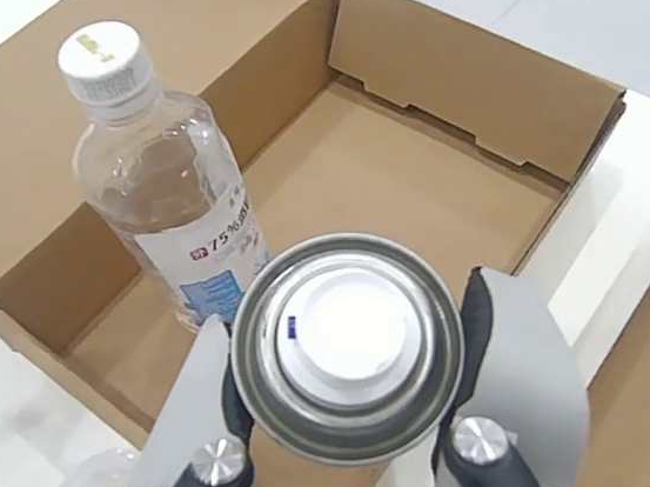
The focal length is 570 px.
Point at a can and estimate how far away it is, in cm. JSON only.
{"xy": [347, 346], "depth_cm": 8.6}
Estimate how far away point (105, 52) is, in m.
0.19
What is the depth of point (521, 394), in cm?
8.0
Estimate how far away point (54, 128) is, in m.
0.36
